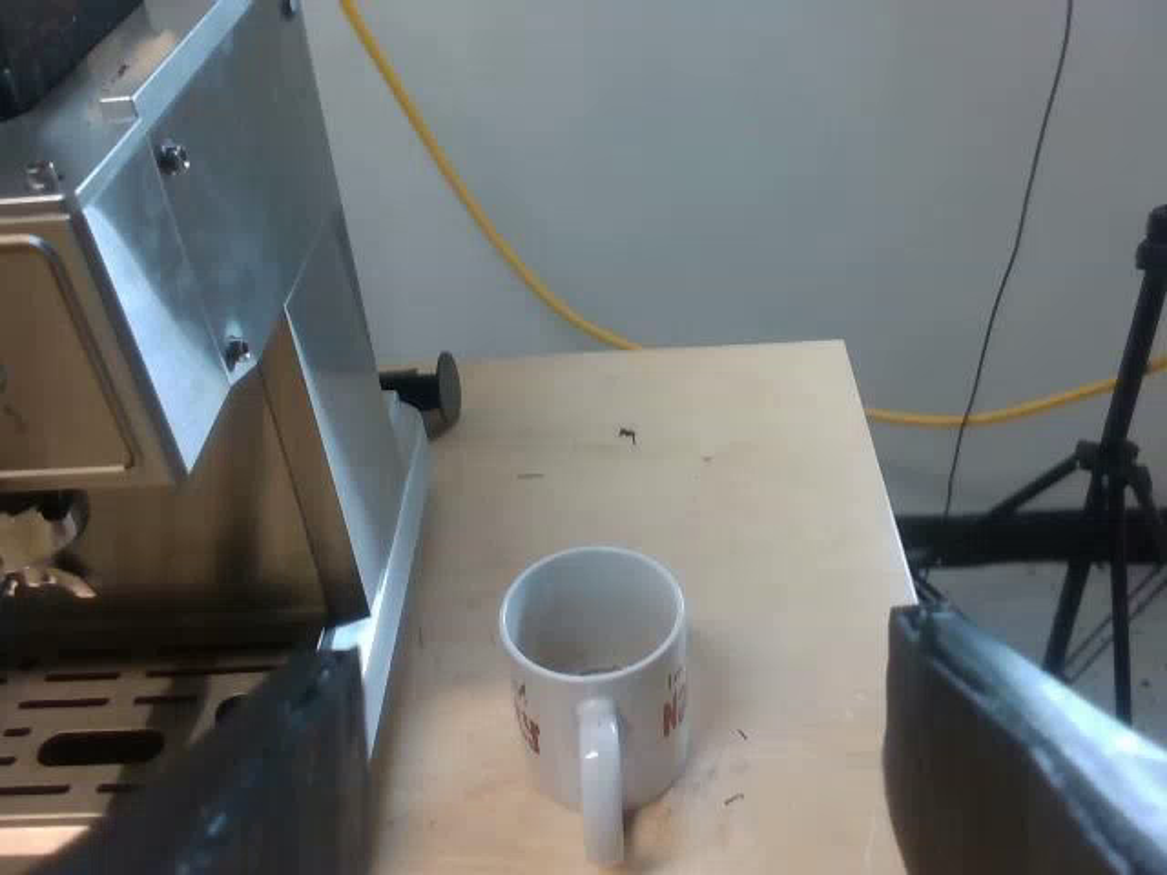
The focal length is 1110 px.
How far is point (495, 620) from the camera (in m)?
0.616
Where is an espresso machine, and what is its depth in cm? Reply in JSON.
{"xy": [278, 478], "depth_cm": 50.4}
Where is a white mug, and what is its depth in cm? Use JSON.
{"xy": [593, 618], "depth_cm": 54.0}
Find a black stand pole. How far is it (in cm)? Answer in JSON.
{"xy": [1107, 460], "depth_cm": 118.6}
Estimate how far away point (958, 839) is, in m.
0.098
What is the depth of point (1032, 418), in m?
1.412
